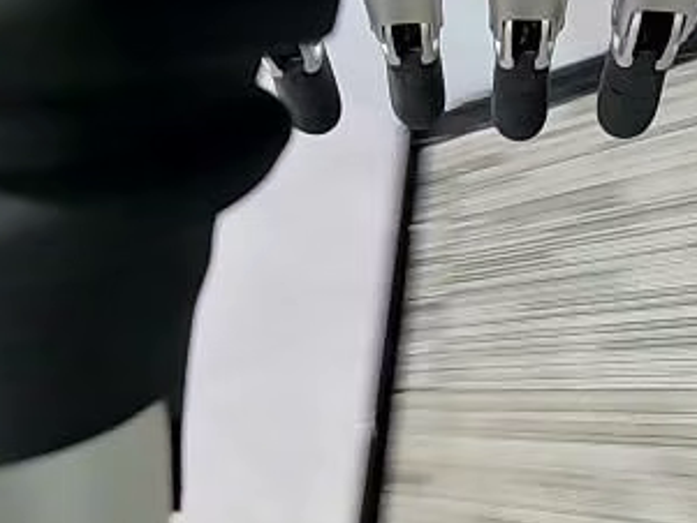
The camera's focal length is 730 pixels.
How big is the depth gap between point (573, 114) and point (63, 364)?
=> 81.3 cm, approximately.
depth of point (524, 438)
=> Close to 83.4 cm.
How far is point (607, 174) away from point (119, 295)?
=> Roughly 82.8 cm.
